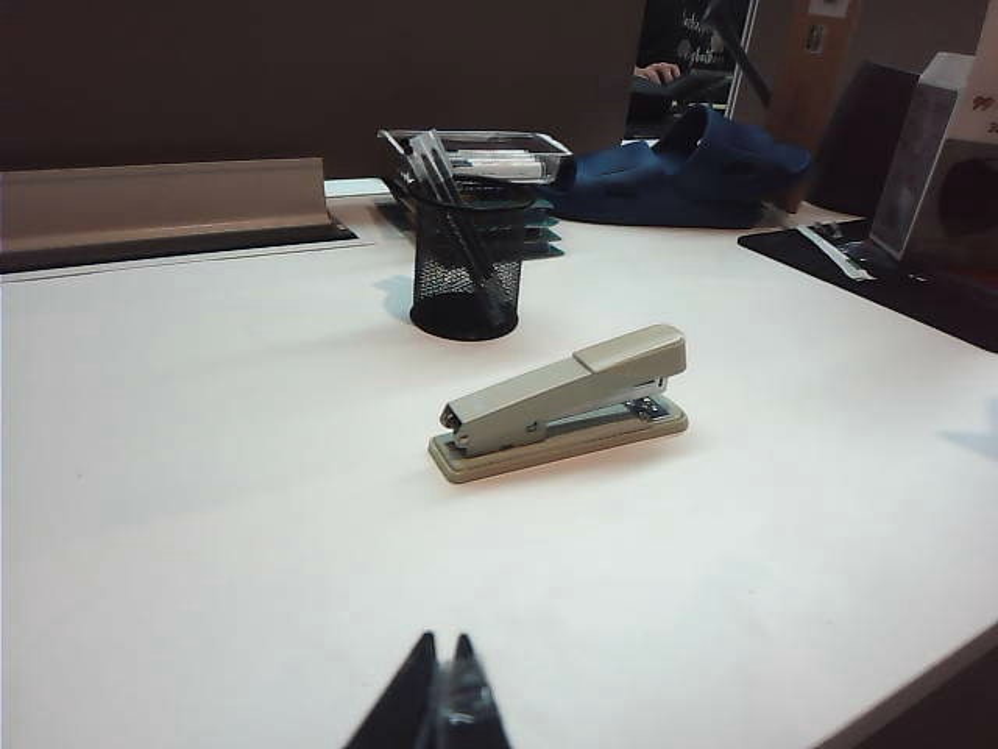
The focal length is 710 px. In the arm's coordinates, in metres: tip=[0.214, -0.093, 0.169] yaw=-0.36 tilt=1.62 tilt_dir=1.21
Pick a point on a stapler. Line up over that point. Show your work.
Stapler: at (598, 398)
Going straight down, the gripper lands: below the picture
Offset right in the picture: about 0.057 m
Offset up in the picture: about 0.280 m
Picture right, in the arm's axes = (cos(yaw), sin(yaw)) = (cos(-0.36), sin(-0.36)) = (0.936, -0.352)
Picture up, in the arm's axes = (-sin(yaw), cos(yaw)) = (0.352, 0.936)
Move = offset right * picture right + offset up * picture up = 0.057 * (0.936, -0.352) + 0.280 * (0.352, 0.936) = (0.152, 0.242) m
New position = tip + move = (0.214, -0.093) + (0.152, 0.242) = (0.366, 0.149) m
Length of the move = sqrt(0.152^2 + 0.242^2) = 0.286 m
Lined up before moving (within 0.02 m)? 0.286 >= 0.02, so no
